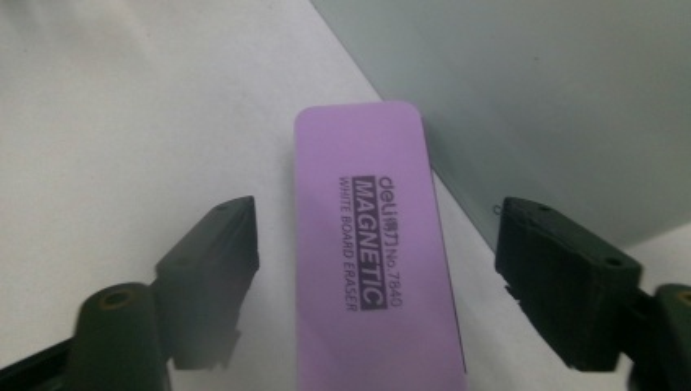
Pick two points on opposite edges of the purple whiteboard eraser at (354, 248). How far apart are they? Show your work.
Real size ≈ 4.8 cm
Edge pixels: (296, 250), (441, 246)
Size in pixels = √((441 − 296)² + (250 − 246)²) = 145 px
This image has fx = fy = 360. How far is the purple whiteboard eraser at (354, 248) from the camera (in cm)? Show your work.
Distance from the camera = focal length × real size ÷ size in pixels = 360 × 4.8 ÷ 145 = 11.9 cm
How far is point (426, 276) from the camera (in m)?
0.11
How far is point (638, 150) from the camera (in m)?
0.10
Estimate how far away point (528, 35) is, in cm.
11.0
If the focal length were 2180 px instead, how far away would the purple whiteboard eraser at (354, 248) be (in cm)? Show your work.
Distance from the camera = focal length × real size ÷ size in pixels = 2180 × 4.8 ÷ 145 = 72.2 cm
